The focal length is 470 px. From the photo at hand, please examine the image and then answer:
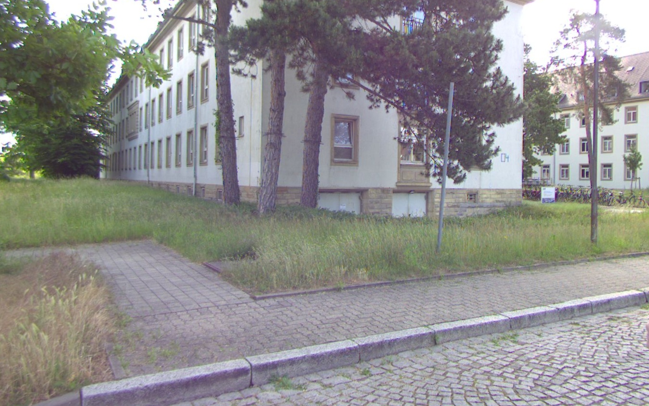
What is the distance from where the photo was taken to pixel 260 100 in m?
19.6

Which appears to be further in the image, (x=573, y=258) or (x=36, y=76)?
(x=573, y=258)

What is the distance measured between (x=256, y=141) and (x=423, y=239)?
43.1 feet

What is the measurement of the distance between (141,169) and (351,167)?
89.5 feet

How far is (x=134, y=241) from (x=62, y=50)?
19.7 feet

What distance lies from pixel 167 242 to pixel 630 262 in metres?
8.54

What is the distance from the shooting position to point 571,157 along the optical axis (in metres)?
67.1

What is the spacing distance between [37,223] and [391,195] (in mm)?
16640

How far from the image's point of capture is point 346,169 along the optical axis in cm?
2198

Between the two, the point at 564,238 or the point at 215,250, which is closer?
the point at 215,250

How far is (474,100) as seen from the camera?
39.8 feet

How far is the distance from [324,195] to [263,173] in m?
7.71

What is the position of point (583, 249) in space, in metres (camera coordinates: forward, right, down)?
(9.09, 4.88, 0.84)

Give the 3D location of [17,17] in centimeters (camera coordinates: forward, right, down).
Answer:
(436, -291, -169)

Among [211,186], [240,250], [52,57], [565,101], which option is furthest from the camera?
[565,101]

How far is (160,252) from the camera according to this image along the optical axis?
837 centimetres

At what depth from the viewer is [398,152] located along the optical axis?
26.8 meters

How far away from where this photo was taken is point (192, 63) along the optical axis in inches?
1115

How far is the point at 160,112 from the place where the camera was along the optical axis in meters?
35.9

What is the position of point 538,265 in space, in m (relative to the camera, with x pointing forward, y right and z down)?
(7.99, 3.56, 0.99)

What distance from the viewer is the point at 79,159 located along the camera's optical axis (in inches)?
1783

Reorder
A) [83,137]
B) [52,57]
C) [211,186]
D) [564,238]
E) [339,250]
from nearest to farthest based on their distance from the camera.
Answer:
[52,57] < [339,250] < [564,238] < [211,186] < [83,137]
